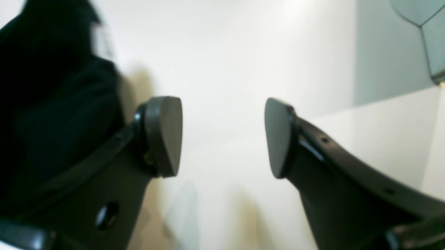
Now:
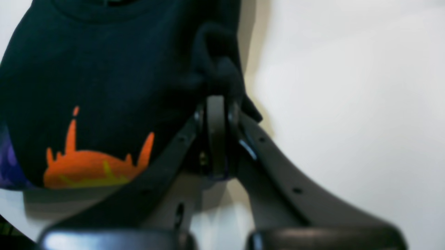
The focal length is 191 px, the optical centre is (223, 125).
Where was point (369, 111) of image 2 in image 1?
[233, 204]
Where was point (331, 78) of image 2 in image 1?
[214, 176]
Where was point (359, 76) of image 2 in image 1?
[232, 176]
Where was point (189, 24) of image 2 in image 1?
[100, 128]
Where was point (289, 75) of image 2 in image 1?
[186, 169]
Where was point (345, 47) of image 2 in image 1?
[228, 151]
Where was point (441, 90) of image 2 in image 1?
[276, 192]
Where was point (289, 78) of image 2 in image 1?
[185, 172]
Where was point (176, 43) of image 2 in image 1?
[85, 145]
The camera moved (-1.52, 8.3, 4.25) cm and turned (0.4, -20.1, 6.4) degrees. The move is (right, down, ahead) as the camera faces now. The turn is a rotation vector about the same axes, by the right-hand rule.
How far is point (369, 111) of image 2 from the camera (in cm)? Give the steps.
Same point in image 1: (233, 204)
Lens distortion: small
Without the rotation = (233, 204) rotated by (-0.4, 20.1, -6.4) degrees = (315, 207)
Disparity in y = 207 - 111 = 96 px
Pixels from centre = 207 - 125 = 82 px
Depth = (focal length * move down - pixels from centre * move ahead) / disparity = (191 * 8.3 - 82 * 4.25) / 96 = (1585.3 - 348.5) / 96 = 1236.8 / 96 = 12.9 cm
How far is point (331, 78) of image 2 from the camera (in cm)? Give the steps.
Same point in image 1: (214, 176)
Lens distortion: small
Without the rotation = (214, 176) rotated by (-0.4, 20.1, -6.4) degrees = (289, 177)
Disparity in y = 177 - 78 = 99 px
Pixels from centre = 177 - 125 = 52 px
Depth = (focal length * move down - pixels from centre * move ahead) / disparity = (191 * 8.3 - 52 * 4.25) / 99 = (1585.3 - 221) / 99 = 1364.3 / 99 = 13.8 cm
